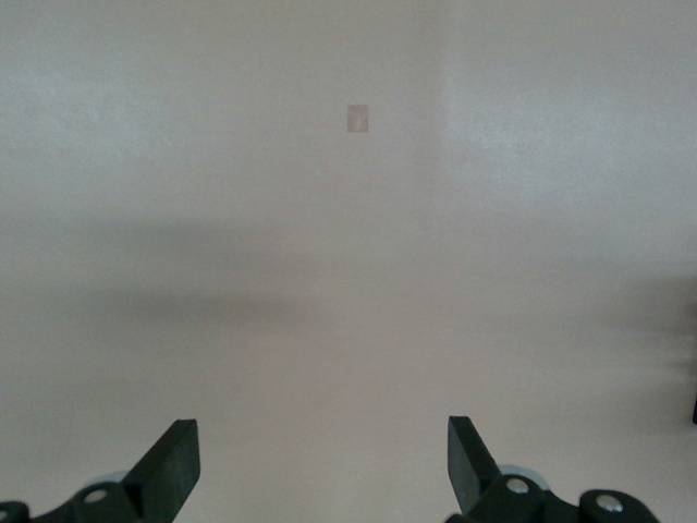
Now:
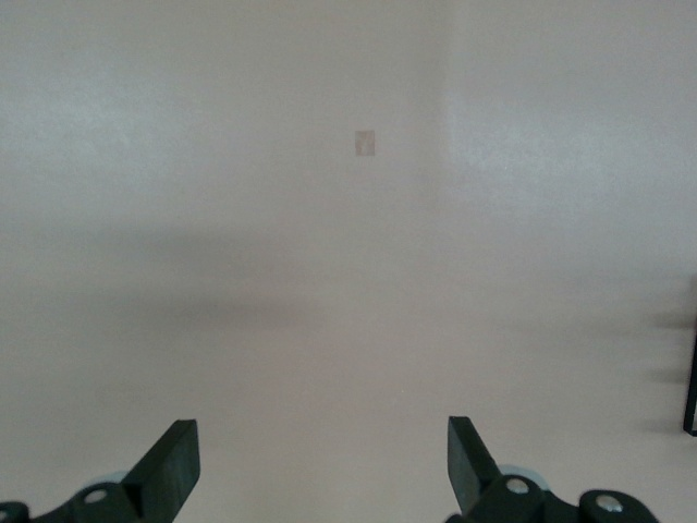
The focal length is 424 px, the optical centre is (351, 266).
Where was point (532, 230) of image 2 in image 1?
[536, 213]
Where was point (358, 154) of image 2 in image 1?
[350, 130]
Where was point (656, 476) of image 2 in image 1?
[662, 470]
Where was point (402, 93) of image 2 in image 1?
[398, 62]
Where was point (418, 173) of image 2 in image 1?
[415, 151]
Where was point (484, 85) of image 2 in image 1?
[486, 54]
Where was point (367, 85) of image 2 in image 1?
[359, 53]
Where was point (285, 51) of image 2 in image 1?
[269, 15]
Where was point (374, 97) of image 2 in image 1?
[367, 67]
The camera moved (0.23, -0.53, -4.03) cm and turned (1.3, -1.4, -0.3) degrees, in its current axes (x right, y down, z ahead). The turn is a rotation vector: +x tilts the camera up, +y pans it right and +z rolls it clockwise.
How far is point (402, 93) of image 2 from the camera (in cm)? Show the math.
Same point in image 1: (398, 62)
Lens distortion: small
With the camera's turn undone = (398, 62) rotated by (-1.3, 1.4, 0.3) degrees = (409, 73)
Shift in y = 73 - 93 = -20 px
Pixels from centre = 73 - 266 = -193 px
Depth = (focal length * move down - pixels from centre * move ahead) / shift = (424 * (-0.53) - (-193) * (-4.03)) / (-20) = (-224.72 - 777.79) / (-20) = -1002.51 / (-20) = 50.1 cm
